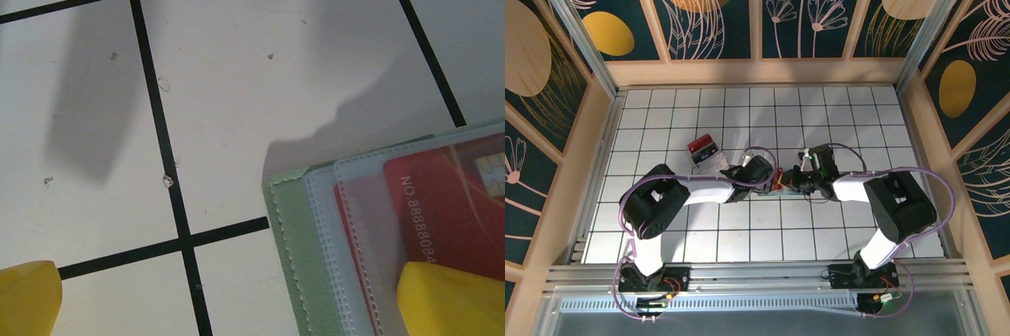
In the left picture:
The off-center distance of the card holder at (300, 266) from the gripper centerline is 2 centimetres to the right.
Distance from the fingertips to the red credit card at (457, 209): 7 centimetres.
The fingertips would draw level with the card holder at (300, 266) after a forward move of 1 centimetre.
